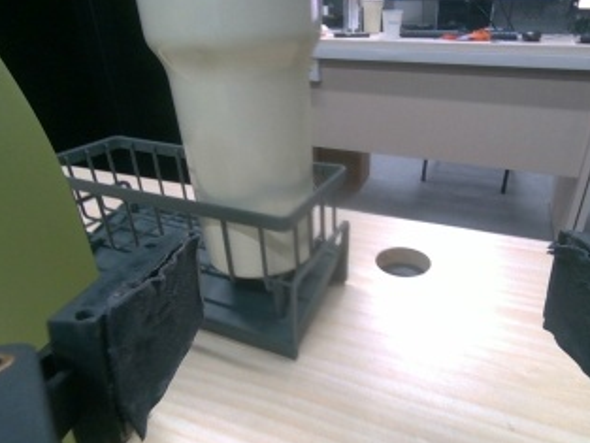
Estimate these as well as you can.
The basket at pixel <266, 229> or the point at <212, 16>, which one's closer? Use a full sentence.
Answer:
In the comparison between the point at <212, 16> and the basket at pixel <266, 229>, the closer to the camera is the point at <212, 16>.
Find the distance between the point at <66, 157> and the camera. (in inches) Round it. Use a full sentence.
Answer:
The range from the camera to the point at <66, 157> is 14 inches.
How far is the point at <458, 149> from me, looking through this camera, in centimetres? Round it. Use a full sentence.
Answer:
The z-distance from the camera to the point at <458, 149> is 150 centimetres.
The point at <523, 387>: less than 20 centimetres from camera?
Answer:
No
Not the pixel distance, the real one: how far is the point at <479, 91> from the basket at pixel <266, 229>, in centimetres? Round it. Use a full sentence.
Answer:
The distance of the point at <479, 91> from the basket at pixel <266, 229> is about 137 centimetres.
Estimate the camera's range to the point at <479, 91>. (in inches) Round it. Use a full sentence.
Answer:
Looking through the camera, the point at <479, 91> is about 54 inches away.
